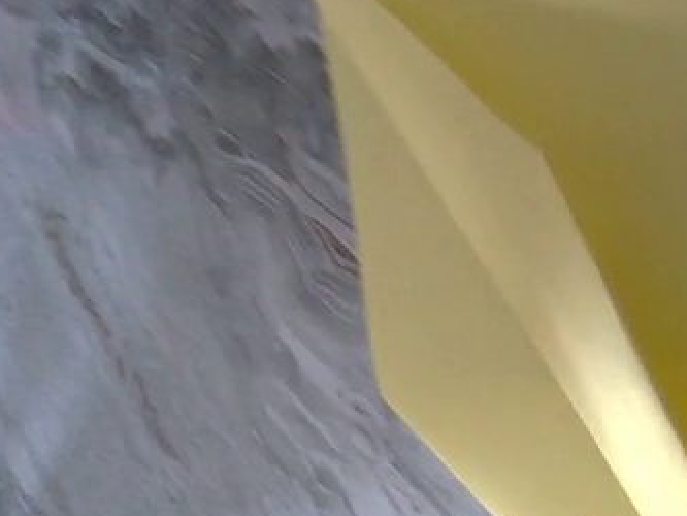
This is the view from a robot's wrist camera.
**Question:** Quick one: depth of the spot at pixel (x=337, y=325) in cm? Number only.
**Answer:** 20.3

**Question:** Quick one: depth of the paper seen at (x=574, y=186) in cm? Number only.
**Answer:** 14.4

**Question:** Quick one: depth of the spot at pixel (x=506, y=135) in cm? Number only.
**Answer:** 15.6

